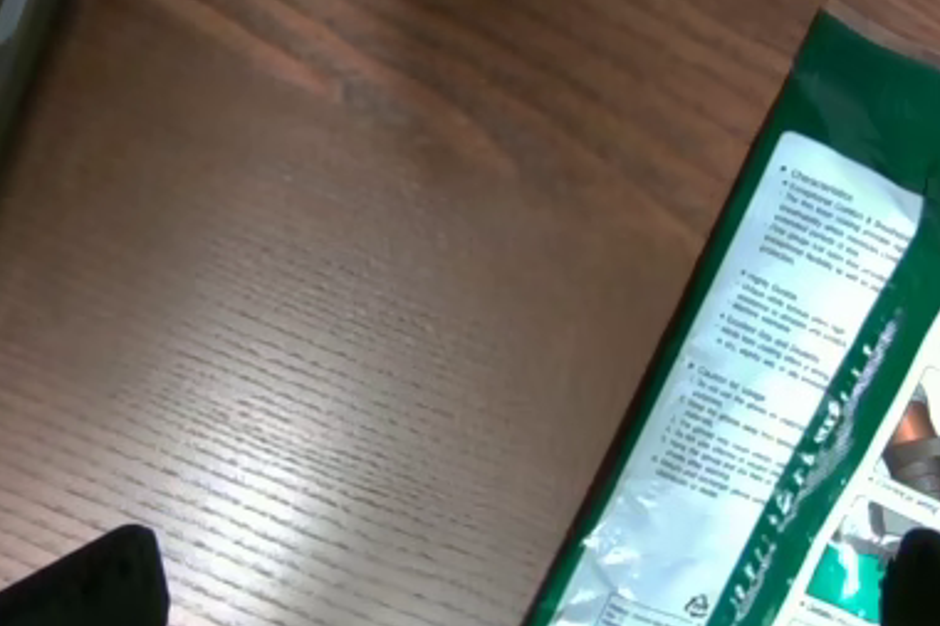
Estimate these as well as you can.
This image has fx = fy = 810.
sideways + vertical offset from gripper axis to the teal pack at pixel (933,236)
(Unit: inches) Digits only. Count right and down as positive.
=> +5.2, +1.0
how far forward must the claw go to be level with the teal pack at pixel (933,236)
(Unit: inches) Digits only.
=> 6.5
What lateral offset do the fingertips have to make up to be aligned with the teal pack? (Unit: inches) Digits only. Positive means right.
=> +5.2
